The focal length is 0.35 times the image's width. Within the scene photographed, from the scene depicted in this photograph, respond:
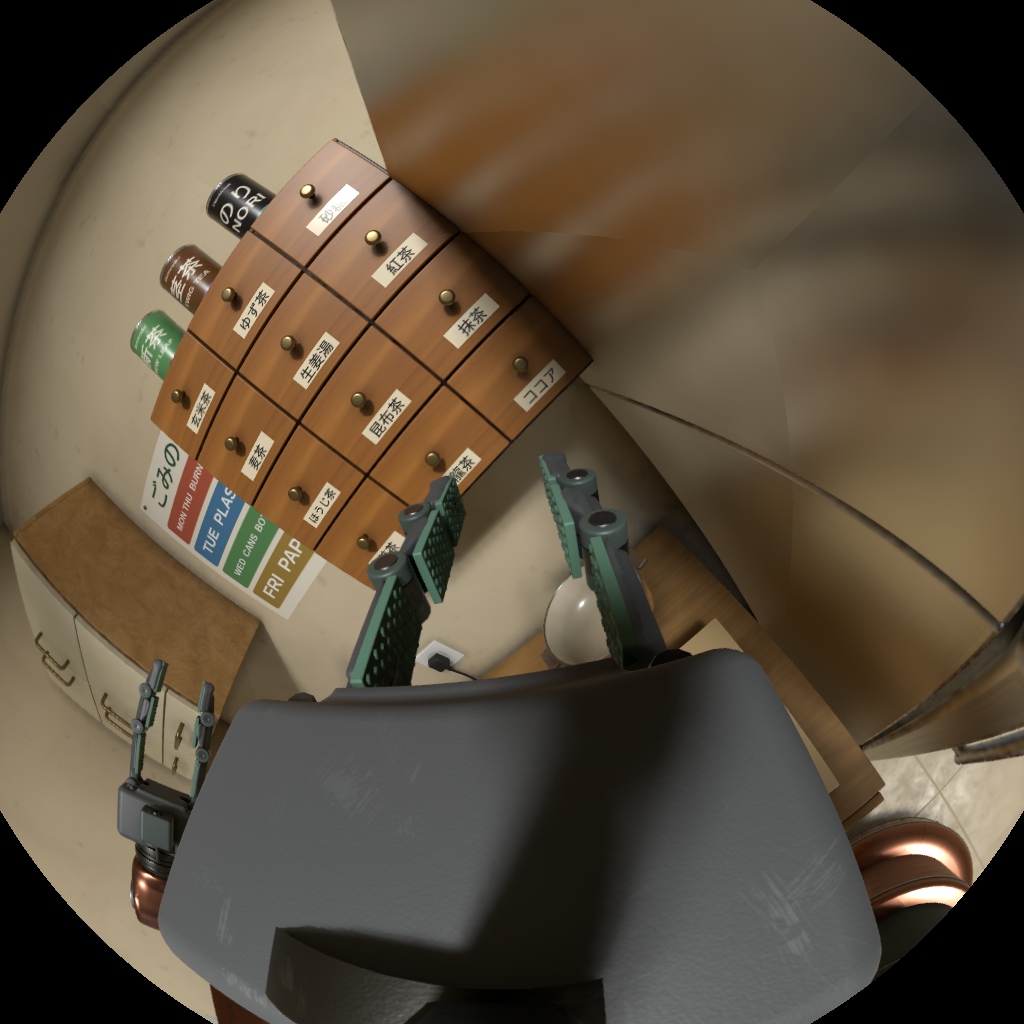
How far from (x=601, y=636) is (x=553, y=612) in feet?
0.336

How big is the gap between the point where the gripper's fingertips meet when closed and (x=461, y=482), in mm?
229

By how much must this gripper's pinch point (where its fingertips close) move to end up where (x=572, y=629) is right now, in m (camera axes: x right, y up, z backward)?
(0.120, -0.227, -0.477)

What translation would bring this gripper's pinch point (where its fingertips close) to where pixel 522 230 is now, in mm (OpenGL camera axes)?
(13, 192, -25)

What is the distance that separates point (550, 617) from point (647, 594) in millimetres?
198

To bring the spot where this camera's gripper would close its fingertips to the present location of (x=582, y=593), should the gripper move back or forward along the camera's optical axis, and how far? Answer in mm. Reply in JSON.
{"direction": "forward", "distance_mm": 506}

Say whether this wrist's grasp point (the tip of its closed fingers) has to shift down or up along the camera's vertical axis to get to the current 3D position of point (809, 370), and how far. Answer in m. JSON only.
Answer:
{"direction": "up", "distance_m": 0.052}

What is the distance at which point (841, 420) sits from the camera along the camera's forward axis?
100mm

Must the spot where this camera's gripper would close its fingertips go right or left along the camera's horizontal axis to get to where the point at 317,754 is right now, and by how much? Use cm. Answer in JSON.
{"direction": "left", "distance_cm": 2.3}

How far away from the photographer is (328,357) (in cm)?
30.3

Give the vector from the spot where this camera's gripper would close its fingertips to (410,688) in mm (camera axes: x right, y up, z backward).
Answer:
(-12, -35, 115)

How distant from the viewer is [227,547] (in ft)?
1.762

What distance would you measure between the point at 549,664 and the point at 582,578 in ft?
0.586

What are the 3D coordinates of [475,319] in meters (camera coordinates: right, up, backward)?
(-0.036, 0.189, -0.315)

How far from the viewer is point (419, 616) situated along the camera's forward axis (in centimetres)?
12.2

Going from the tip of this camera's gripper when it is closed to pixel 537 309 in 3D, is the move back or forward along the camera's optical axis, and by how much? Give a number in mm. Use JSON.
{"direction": "forward", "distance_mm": 150}

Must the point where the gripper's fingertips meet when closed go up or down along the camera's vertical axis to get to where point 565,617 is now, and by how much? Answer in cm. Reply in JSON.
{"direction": "down", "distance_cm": 20.7}

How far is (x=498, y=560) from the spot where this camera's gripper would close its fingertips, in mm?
492

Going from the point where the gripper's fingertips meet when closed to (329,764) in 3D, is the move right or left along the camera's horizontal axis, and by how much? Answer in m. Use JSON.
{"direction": "left", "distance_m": 0.020}

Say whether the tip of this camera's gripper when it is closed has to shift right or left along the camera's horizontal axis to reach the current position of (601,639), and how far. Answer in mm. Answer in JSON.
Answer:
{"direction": "right", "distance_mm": 166}
